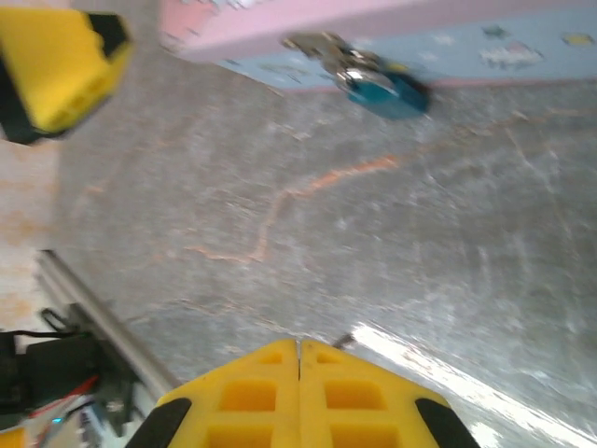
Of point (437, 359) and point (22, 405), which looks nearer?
point (437, 359)

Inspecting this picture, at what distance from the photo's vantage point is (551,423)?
12.3cm

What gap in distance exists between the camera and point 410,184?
0.16 metres

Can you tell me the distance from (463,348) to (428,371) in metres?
0.02

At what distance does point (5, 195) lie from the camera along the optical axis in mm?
565

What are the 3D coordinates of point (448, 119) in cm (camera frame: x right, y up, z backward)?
(6.0, 4.2, -14.9)

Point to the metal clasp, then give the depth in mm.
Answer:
(317, 45), 116 mm

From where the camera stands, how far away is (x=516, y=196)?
13.2 cm

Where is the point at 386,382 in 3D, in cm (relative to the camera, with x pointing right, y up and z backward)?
(1.6, -3.1, -7.0)

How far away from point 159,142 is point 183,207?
0.243ft

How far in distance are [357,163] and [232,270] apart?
4.61 inches

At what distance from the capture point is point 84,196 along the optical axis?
1.528 feet

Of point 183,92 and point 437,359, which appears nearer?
point 437,359

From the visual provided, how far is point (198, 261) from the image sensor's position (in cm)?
27.6

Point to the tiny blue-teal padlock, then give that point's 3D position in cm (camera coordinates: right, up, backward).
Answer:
(387, 93), at (3.2, 4.8, -13.8)

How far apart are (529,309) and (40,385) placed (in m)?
0.42

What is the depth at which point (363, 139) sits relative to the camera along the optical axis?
177 mm

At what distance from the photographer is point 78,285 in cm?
47.3

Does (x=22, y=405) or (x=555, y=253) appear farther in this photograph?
(x=22, y=405)
